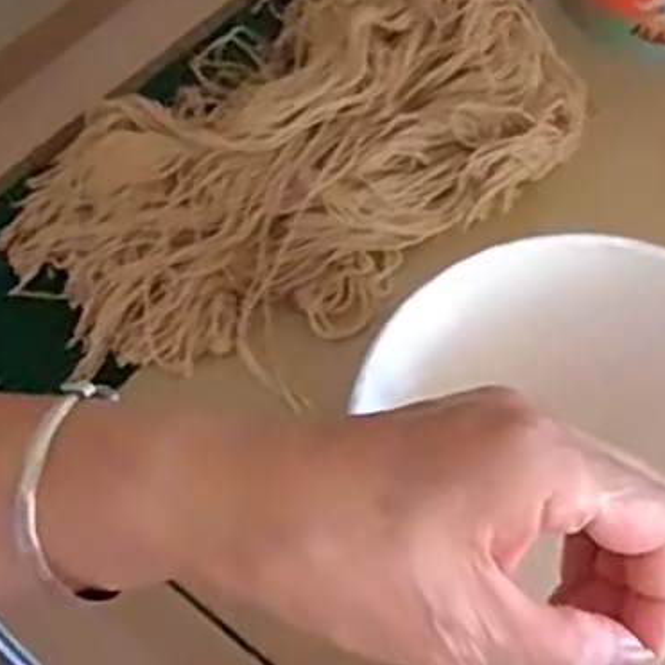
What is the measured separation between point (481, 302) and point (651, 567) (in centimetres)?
12.2

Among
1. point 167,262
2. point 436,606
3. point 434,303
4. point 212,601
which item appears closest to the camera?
point 436,606

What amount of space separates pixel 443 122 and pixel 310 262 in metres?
0.10

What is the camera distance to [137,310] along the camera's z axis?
52.0 cm

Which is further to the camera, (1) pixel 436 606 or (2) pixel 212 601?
(2) pixel 212 601

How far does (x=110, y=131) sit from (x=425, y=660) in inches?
14.23

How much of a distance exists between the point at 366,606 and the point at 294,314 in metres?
0.27

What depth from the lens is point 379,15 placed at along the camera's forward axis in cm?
56.2

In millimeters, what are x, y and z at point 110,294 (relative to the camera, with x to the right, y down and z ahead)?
(-105, -18, 529)

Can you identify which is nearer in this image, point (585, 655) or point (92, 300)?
point (585, 655)

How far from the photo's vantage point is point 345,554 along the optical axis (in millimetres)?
263

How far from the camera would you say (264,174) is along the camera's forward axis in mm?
523

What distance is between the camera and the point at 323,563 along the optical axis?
0.26 metres

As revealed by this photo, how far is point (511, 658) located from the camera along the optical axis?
0.26 meters

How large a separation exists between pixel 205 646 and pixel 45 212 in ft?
0.74

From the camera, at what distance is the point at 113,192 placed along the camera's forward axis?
533mm

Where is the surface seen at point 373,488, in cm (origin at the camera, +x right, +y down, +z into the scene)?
(1.0, 3.7, 26.0)

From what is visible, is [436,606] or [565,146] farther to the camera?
[565,146]

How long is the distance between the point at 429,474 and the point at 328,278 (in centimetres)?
26.9

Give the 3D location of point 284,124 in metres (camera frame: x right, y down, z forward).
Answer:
(-0.023, -0.102, 0.530)

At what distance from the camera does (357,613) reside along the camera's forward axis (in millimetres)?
265

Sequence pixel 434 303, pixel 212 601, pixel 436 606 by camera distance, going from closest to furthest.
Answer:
1. pixel 436 606
2. pixel 434 303
3. pixel 212 601

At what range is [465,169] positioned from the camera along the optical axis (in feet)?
1.72
